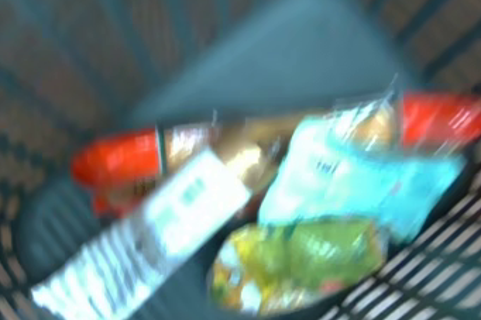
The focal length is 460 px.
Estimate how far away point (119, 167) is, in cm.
33.8
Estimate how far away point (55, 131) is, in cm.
33.3
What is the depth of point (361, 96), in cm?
38.9
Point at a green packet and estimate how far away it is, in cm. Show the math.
Pixel: (284, 264)
Endpoints: (210, 274), (383, 261)
Span in the image = √((383 − 210)² + (274 − 261)²) = 173 px
Real span ≈ 13.3 cm
Depth = focal length × real span / span in the image = 460 × 13.3 / 173 = 35.4 cm
